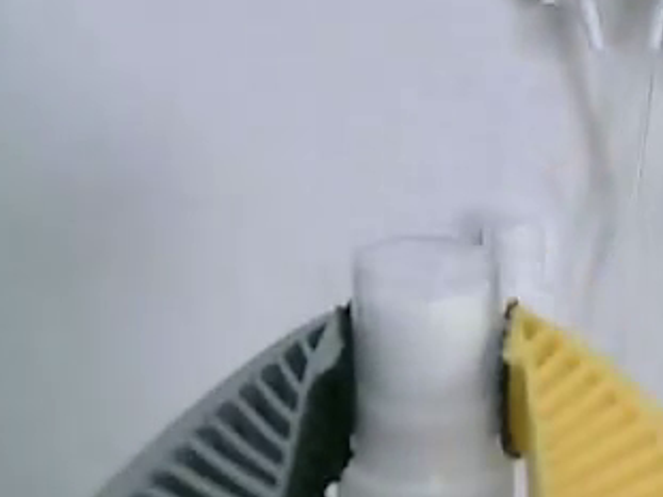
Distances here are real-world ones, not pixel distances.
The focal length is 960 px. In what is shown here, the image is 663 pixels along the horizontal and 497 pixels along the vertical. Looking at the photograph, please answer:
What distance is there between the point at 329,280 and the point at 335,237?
0.044 ft

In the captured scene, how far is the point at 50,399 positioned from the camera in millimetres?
333

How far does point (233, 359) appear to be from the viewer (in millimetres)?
313

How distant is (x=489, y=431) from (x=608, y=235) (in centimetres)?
15.7

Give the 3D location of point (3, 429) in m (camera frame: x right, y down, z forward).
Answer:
(-0.107, 0.059, 0.339)

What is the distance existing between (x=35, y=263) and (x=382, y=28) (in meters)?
0.139

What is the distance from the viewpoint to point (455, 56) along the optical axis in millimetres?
285

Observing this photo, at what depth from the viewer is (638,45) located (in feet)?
0.855

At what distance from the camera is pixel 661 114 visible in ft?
0.870

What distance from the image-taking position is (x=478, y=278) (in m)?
0.128

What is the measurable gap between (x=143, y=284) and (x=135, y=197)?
1.11 inches

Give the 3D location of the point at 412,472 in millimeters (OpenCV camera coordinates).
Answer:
(11, 30, 129)

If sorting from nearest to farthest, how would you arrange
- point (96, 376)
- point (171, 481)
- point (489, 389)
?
point (171, 481) < point (489, 389) < point (96, 376)

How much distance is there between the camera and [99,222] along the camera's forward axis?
1.066 feet

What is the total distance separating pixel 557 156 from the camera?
0.276 meters

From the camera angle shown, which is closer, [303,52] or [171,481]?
[171,481]

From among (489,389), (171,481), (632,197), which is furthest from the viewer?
(632,197)

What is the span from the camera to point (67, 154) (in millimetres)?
327

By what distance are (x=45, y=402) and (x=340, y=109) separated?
13.7cm

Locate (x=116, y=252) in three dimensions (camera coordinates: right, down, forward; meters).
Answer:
(-0.069, 0.001, 0.324)

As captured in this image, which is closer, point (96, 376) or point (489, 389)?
point (489, 389)

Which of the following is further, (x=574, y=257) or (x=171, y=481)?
(x=574, y=257)
